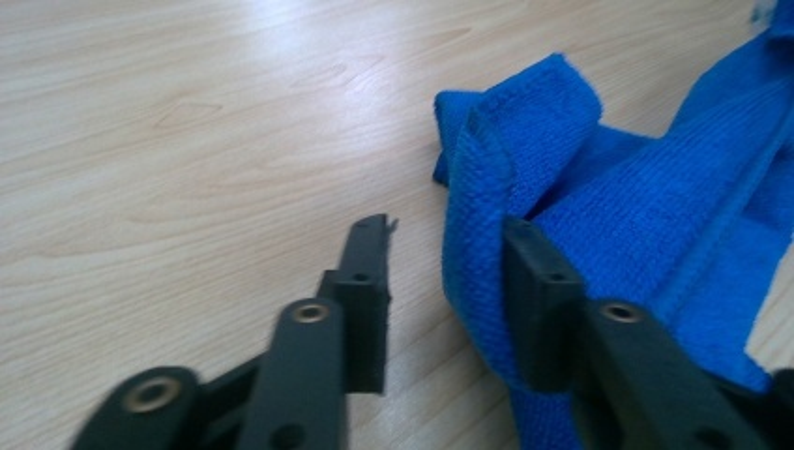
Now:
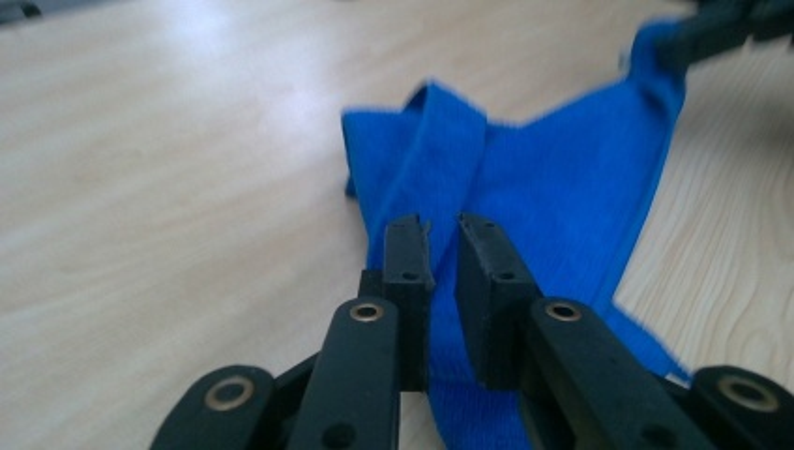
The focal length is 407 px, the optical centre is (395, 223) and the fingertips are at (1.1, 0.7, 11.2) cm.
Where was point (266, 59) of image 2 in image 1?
[357, 22]
